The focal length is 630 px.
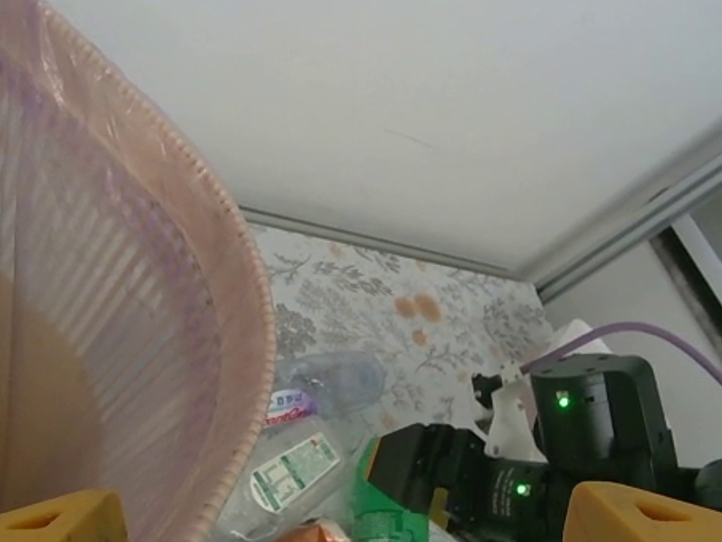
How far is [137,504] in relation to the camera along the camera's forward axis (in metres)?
0.163

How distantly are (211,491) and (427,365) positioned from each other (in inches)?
22.67

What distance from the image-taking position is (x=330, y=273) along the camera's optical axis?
26.62 inches

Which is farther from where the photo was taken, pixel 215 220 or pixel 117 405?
pixel 117 405

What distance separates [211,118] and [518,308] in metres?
0.509

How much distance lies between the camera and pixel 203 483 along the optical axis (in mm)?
136

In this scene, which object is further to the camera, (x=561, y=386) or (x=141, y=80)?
(x=141, y=80)

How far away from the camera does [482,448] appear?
45.7 centimetres

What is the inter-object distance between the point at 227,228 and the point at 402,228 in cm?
65.9

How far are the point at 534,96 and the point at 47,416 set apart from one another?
607 mm

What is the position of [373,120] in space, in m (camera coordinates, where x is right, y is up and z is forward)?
(0.013, 0.155, 0.652)

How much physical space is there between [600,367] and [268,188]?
1.370 feet

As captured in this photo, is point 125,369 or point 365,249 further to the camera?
point 365,249

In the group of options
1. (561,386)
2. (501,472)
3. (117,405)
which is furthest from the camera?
(501,472)

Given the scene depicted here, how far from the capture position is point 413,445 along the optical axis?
45.6cm

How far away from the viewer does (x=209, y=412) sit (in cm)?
16.5

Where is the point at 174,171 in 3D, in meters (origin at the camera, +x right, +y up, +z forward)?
(-0.055, 0.029, 0.183)

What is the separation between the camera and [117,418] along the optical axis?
0.673 ft

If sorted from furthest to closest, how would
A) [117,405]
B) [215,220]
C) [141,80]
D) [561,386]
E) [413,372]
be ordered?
[413,372], [141,80], [561,386], [117,405], [215,220]

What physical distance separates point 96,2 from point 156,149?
0.352 meters

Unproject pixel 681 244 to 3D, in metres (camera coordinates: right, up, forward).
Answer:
(0.458, 0.037, 0.914)

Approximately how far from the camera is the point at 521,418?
1.563 feet

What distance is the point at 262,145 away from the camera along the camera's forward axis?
633 millimetres
